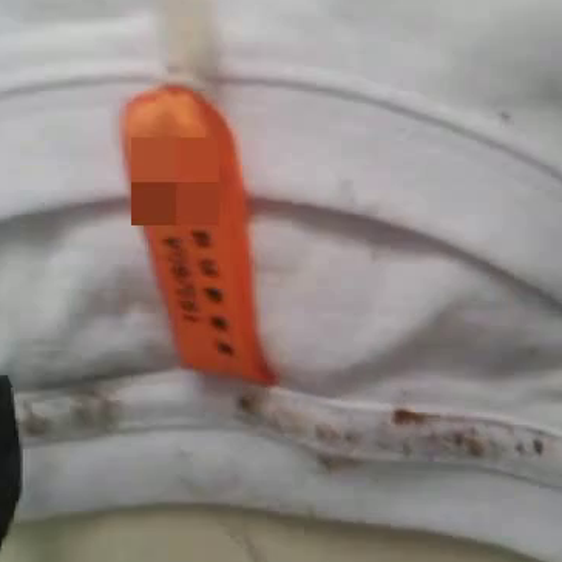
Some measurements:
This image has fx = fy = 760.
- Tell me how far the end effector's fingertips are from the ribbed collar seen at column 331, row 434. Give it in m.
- ~0.013 metres
